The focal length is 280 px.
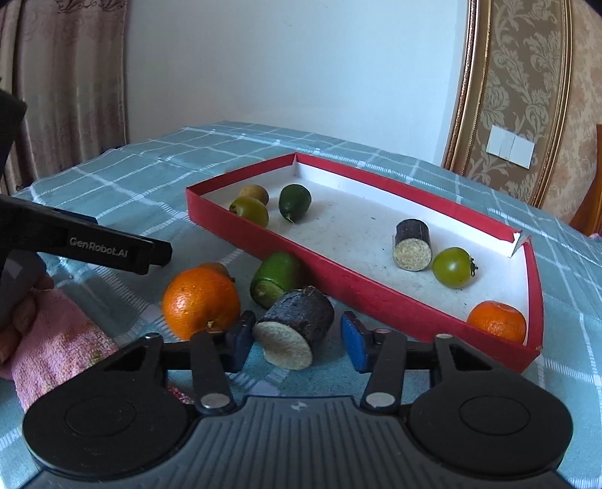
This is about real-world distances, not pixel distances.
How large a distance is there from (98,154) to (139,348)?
118.6 cm

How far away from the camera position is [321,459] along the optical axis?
4.0cm

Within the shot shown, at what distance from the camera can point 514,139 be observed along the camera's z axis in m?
0.613

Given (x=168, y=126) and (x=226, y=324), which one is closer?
(x=226, y=324)

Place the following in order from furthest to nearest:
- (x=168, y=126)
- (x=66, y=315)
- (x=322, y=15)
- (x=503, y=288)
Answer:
(x=168, y=126), (x=322, y=15), (x=503, y=288), (x=66, y=315)

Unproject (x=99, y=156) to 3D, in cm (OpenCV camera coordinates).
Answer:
(-41.4, -19.6, 45.3)

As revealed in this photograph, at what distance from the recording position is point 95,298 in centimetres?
16.5

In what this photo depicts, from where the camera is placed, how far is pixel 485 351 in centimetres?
13.6

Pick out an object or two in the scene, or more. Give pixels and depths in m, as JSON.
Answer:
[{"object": "dark cut chunk", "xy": [297, 325], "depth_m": 0.130}]

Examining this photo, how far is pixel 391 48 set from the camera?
2.148 feet

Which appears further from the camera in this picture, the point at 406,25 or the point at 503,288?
the point at 406,25

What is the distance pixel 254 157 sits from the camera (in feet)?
1.467

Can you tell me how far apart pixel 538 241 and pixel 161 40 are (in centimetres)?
127.9

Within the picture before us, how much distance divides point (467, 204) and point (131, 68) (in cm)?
126.2

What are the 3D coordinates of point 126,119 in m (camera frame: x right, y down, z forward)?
(-0.745, -0.570, 0.951)

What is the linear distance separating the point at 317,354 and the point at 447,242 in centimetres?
20.0

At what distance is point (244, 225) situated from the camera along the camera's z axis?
210 millimetres

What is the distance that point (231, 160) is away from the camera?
0.431 metres
